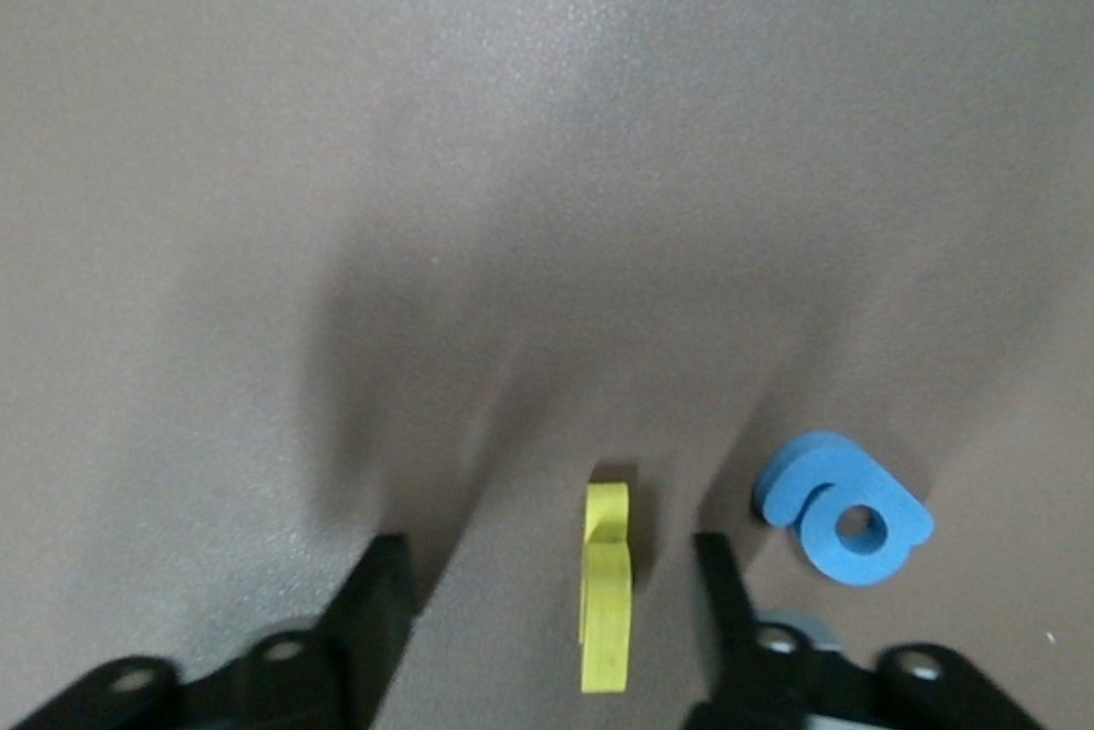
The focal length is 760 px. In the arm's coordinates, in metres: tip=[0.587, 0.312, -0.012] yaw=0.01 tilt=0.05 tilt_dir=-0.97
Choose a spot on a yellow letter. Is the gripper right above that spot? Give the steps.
Yellow letter: at (608, 588)
Where the gripper would land: (550, 563)
Offset right in the image ≈ 0.011 m
Offset up in the image ≈ 0.010 m (measured parallel to the ground, though from here the point appears below the landing spot)
Image right, in the arm's axes = (cos(yaw), sin(yaw)) = (cos(0.01), sin(0.01)) = (1.000, 0.010)
Image up, in the arm's axes = (-sin(yaw), cos(yaw)) = (-0.010, 1.000)
Move = offset right × image right + offset up × image up = 0.011 × (1.000, 0.010) + 0.010 × (-0.010, 1.000) = (0.011, 0.010) m
New position = tip + move = (0.587, 0.312) + (0.011, 0.010) = (0.598, 0.322) m
Distance to move = √(0.011² + 0.010²) = 0.015 m
Lined up (within 0.02 m)? 0.015 < 0.02, so yes
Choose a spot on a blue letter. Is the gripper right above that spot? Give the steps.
Blue letter: at (841, 514)
Where the gripper would land: (550, 563)
Offset right in the image ≈ 0.061 m
Offset up in the image ≈ 0.012 m
Image right, in the arm's axes = (cos(yaw), sin(yaw)) = (cos(0.01), sin(0.01)) = (1.000, 0.010)
Image up, in the arm's axes = (-sin(yaw), cos(yaw)) = (-0.010, 1.000)
Move = offset right × image right + offset up × image up = 0.061 × (1.000, 0.010) + 0.012 × (-0.010, 1.000) = (0.061, 0.013) m
New position = tip + move = (0.587, 0.312) + (0.061, 0.013) = (0.648, 0.325) m
Distance to move = √(0.061² + 0.013²) = 0.062 m
Lined up (within 0.02 m)? 0.062 ≥ 0.02, so no
